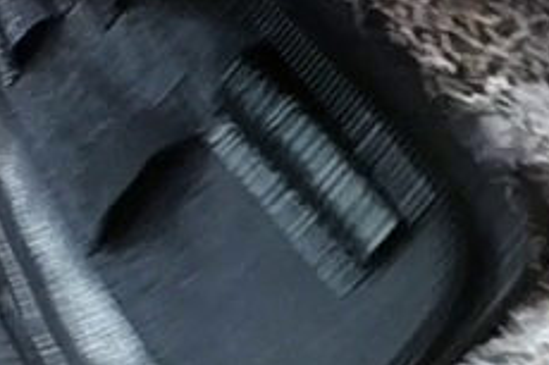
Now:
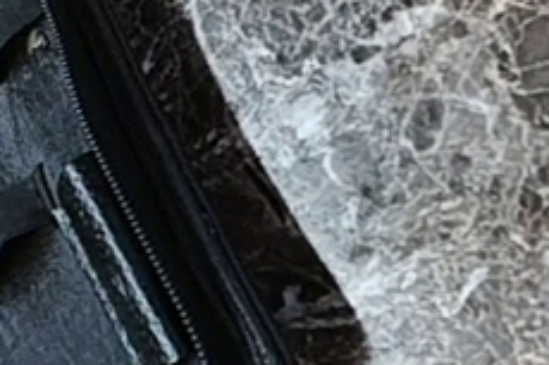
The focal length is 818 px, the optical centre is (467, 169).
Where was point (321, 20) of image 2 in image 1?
[512, 35]
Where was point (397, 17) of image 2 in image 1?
out of view
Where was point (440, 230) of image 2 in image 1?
out of view
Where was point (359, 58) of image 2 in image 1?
out of view
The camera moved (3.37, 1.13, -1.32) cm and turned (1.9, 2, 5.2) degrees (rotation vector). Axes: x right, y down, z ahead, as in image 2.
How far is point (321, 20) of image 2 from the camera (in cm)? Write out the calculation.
Same point in image 1: (512, 35)
Lens distortion: small
Corrected for the turn = (512, 35) rotated by (-1.9, -2, -5.2) degrees = (472, 61)
Parallax in x = 472 - 321 = 151 px
Pixels from centre = 472 - 467 = 5 px
Depth = (focal length * move right - pixels from centre * move ahead) / parallax = (818 * 3.37 - 5 * (-1.32)) / 151 = (2756.66 - (-6.6)) / 151 = 2763.26 / 151 = 18.3 cm
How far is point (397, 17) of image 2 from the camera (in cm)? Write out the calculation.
Same point in image 1: out of view, so can't triangulate
Estimated depth ≈ 17.3 cm
